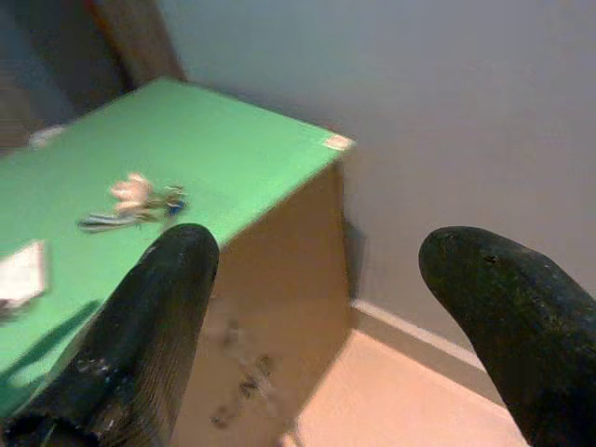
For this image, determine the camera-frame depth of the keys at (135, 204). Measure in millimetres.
Its depth is about 388 mm.
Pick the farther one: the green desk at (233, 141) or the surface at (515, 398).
The green desk at (233, 141) is further away.
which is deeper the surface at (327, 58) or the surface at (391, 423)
Farther: the surface at (391, 423)
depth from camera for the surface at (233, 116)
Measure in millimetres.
It's 506 mm away.
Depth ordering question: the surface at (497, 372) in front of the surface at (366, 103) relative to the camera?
Yes.
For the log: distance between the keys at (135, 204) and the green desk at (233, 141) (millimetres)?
~140 mm
